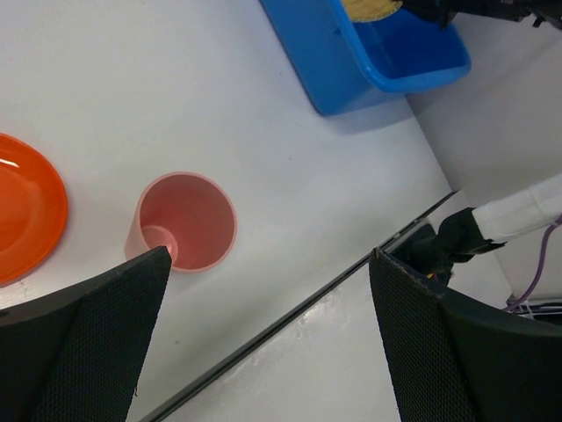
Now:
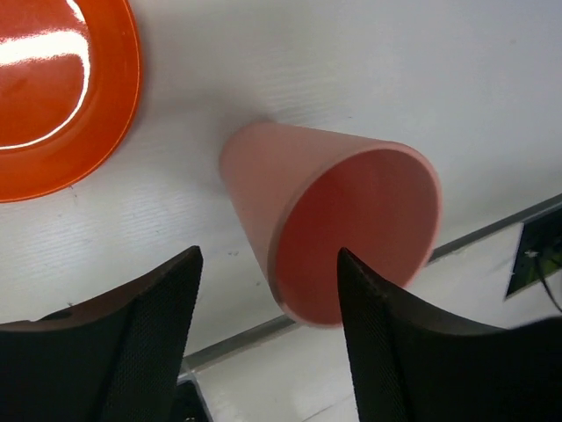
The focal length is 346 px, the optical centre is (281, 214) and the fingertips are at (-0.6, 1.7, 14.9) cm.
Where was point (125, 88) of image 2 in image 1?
[55, 216]
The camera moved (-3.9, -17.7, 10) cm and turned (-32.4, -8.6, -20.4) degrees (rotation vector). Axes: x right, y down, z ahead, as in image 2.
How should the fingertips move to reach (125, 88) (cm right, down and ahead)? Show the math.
Same point in image 1: (55, 216)
Lens distortion: small
Without the rotation = (55, 216) rotated by (32.4, 8.6, 20.4) degrees = (132, -79)
Parallax in y = -79 - 88 = -167 px
Pixels from centre = -79 - 214 = -293 px
Depth = (focal length * move down - pixels from centre * move ahead) / parallax = (346 * (-17.7) - (-293) * 10) / (-167) = (-6124.2 - (-2930)) / (-167) = -3194.2 / (-167) = 19.1 cm
Right of the camera = (x - centre x) * depth / focal length = (125 - 281) * 19.1 / 346 = -8.6 cm
Down from the camera = (y - centre y) * depth / focal length = (88 - 214) * 19.1 / 346 = -7.0 cm
From the fingertips = (right, down, depth) - fingertips = (-8.6, -7.0, 19.1) - (-0.6, 1.7, 14.9) = (-8.0, -8.7, 4.2) cm
Between the fingers? no
